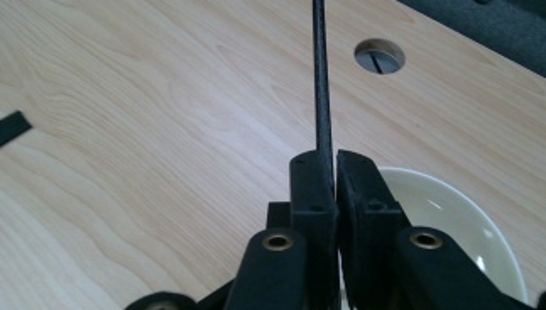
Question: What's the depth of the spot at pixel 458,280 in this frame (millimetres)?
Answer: 57

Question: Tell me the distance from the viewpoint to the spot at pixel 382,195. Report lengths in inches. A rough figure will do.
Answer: 3

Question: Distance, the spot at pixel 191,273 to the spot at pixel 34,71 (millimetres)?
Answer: 246

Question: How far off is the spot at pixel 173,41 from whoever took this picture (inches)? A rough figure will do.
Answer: 14

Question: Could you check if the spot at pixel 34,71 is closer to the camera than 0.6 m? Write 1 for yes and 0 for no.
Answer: 1

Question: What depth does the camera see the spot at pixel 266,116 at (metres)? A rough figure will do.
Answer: 0.32

